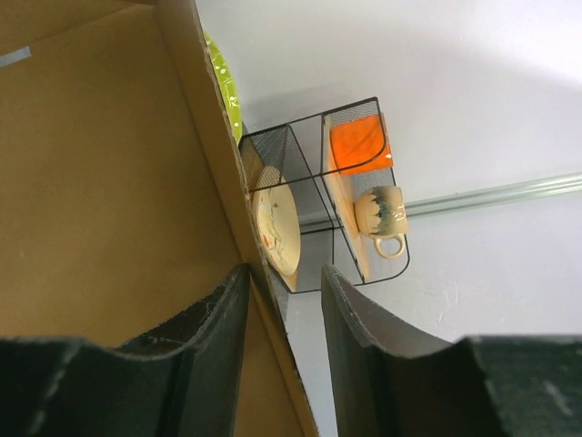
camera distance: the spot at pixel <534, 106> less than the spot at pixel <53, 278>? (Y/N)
N

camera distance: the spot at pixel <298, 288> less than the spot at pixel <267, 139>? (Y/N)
N

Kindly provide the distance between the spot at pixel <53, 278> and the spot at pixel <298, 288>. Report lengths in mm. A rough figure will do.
598

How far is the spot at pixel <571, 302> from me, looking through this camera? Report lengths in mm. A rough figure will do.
591

